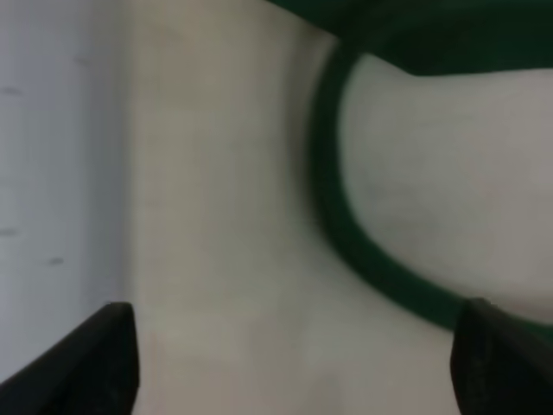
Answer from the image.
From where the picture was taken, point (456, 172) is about 24.8 centimetres away.
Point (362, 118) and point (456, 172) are 5.1 centimetres apart.
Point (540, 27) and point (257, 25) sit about 12.6 centimetres from each other.
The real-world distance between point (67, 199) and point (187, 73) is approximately 7.9 centimetres.
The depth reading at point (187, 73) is 23.4 centimetres.
